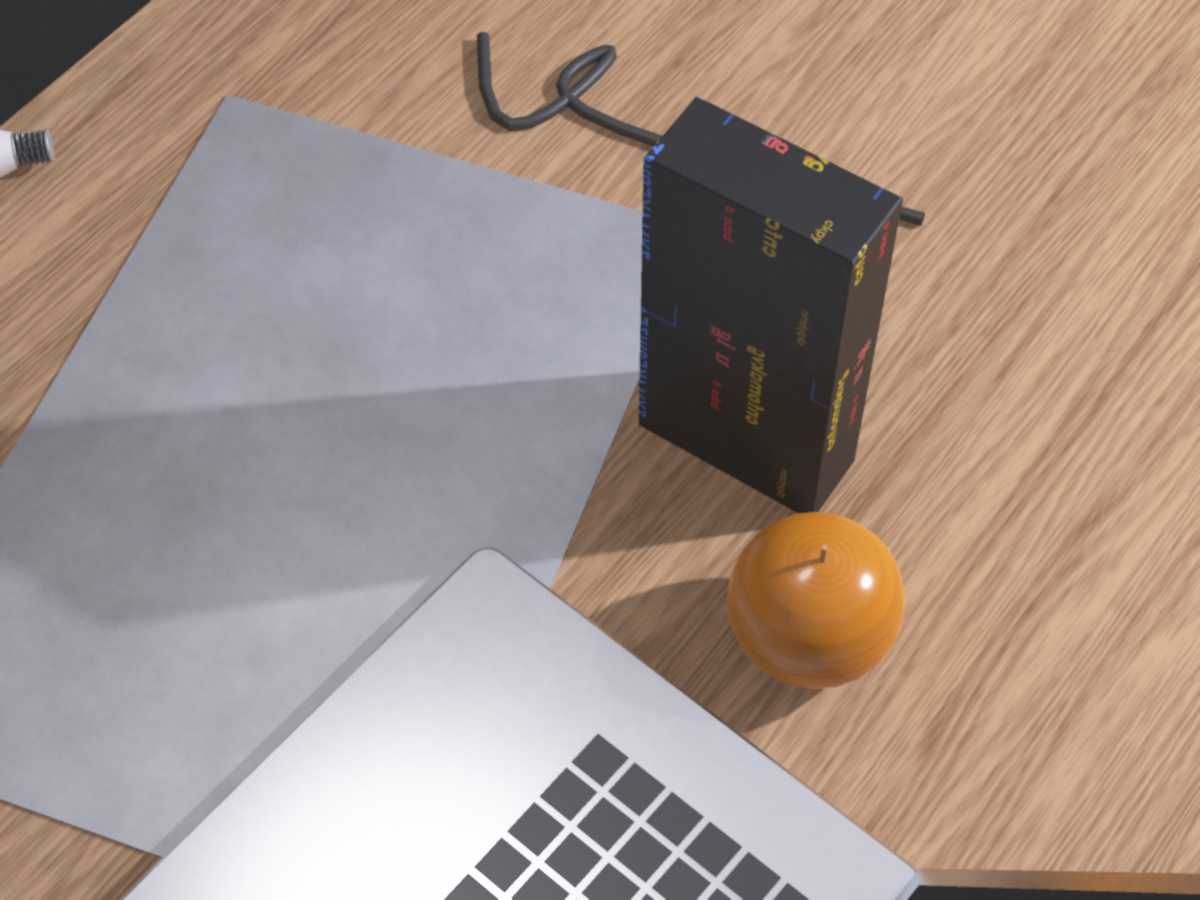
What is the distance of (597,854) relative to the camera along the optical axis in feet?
2.617

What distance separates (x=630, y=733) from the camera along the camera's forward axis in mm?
825

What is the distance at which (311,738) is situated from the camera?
0.825 metres

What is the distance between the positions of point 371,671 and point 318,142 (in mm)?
292

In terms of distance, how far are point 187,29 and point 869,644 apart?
48.6 centimetres

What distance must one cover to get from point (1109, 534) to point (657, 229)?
248 mm

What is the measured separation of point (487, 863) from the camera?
0.796 metres

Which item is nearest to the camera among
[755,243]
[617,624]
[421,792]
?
[755,243]

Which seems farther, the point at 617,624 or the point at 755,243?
the point at 617,624

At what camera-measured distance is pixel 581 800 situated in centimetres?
80.9

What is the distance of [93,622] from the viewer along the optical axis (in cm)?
86.7

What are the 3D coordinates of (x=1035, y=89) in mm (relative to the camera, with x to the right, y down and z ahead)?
(214, -177, 1022)

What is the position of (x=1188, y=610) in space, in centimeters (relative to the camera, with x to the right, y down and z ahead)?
(24.5, 6.7, 86.8)

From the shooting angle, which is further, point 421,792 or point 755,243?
point 421,792

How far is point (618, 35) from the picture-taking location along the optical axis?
1.043 m

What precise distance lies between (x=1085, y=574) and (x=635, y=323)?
229mm

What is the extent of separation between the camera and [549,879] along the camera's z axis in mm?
792
